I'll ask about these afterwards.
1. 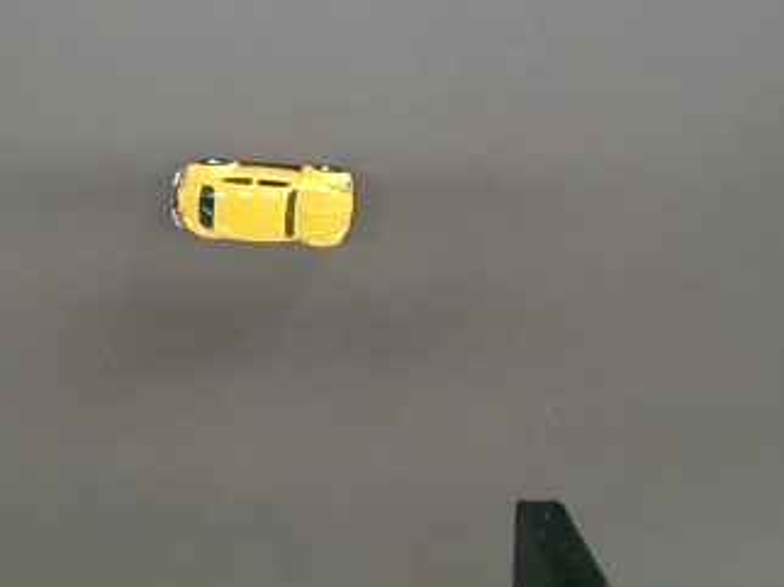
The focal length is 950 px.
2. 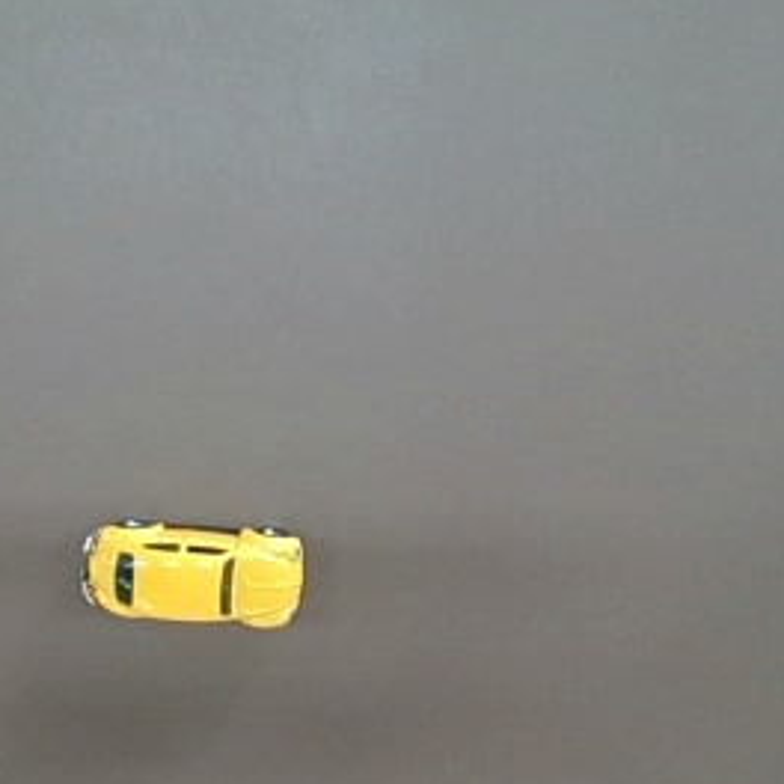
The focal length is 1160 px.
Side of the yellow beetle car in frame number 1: left.
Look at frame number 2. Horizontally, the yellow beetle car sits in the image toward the left.
